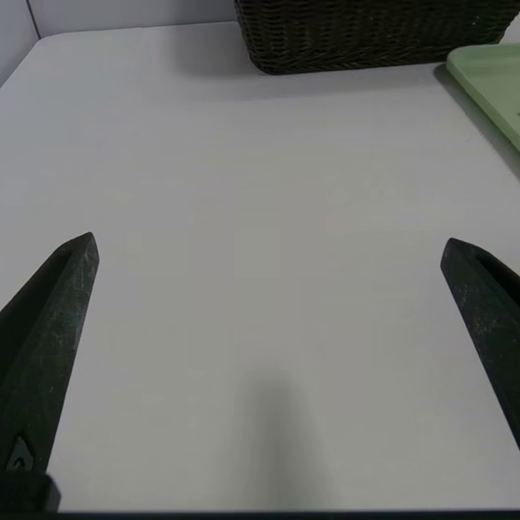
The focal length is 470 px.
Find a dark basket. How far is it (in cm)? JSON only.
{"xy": [306, 35], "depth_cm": 40.4}
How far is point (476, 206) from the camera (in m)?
0.28
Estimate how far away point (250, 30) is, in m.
0.41
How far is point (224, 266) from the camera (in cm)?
25.9
